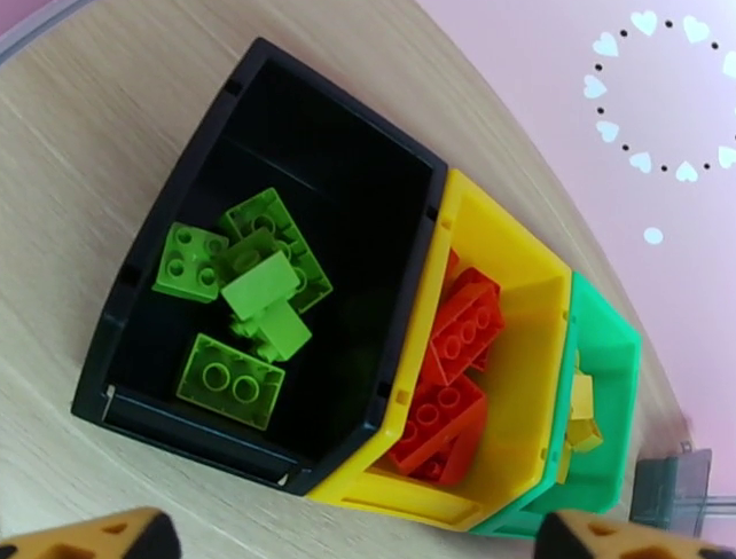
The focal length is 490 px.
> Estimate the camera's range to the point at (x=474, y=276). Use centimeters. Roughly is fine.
approx. 32 centimeters
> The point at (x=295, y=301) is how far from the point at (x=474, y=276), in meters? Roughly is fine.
approx. 0.13 meters
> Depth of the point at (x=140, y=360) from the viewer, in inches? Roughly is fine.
approx. 8 inches
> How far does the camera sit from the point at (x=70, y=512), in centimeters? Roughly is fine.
approx. 18 centimeters
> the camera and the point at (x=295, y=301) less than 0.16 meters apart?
no
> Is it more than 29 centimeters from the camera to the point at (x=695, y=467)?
yes
